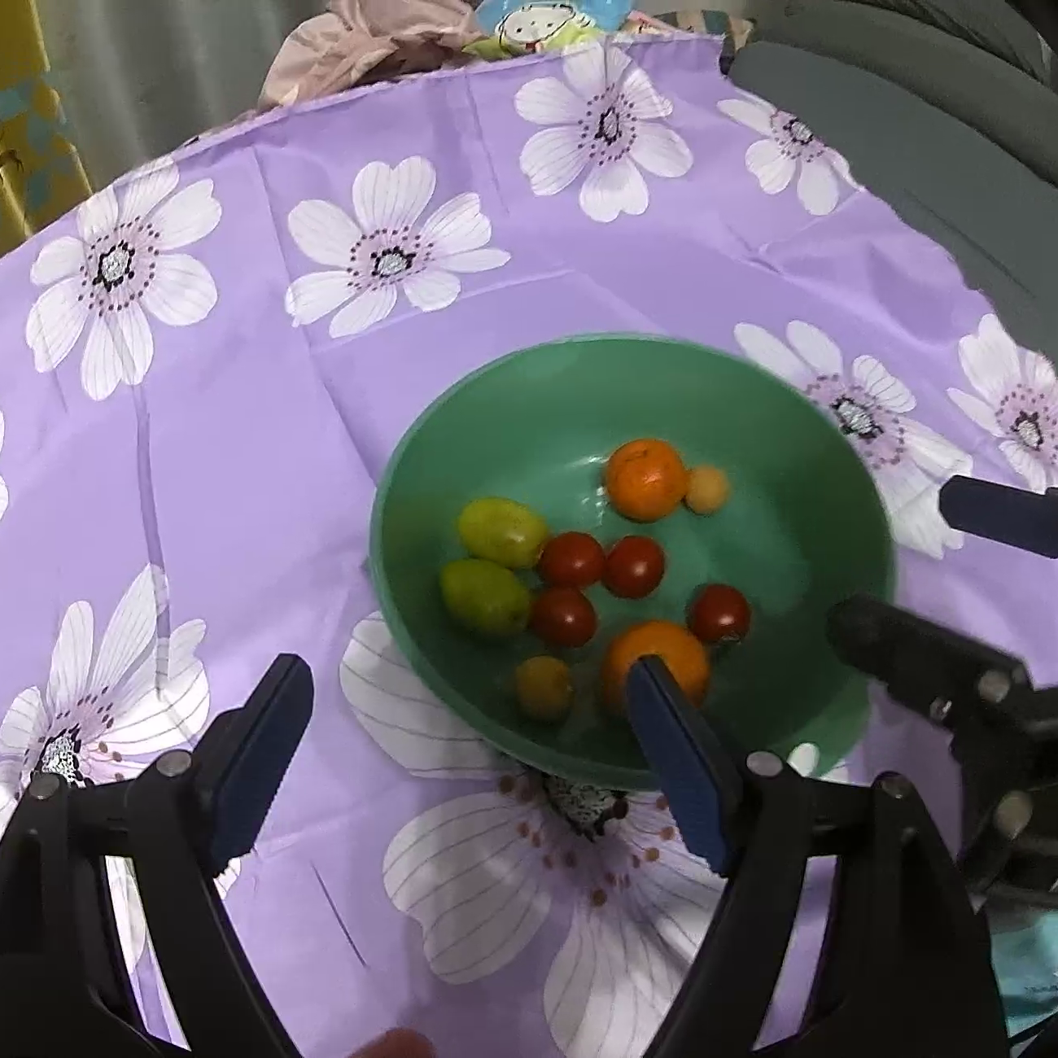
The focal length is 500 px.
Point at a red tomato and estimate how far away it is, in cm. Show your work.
Location: (634, 567)
Edge pixels: (629, 598), (640, 536)
Span in the image = sqrt((640 - 629)^2 + (598 - 536)^2) = 63 px
Physical span: about 2.9 cm
Distance from the camera = focal length * physical span / span in the image = 500 * 2.9 / 63 = 23.0 cm
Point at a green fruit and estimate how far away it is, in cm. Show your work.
Location: (498, 531)
Edge pixels: (458, 516), (543, 546)
Span in the image = sqrt((543 - 458)^2 + (546 - 516)^2) = 90 px
Physical span: about 4.3 cm
Distance from the camera = focal length * physical span / span in the image = 500 * 4.3 / 90 = 23.9 cm
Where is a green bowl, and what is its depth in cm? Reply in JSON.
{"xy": [530, 431], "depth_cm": 25.3}
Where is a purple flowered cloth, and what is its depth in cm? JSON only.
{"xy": [132, 449], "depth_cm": 35.4}
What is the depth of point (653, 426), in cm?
25.4
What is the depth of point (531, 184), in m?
0.486
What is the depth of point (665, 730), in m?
0.088
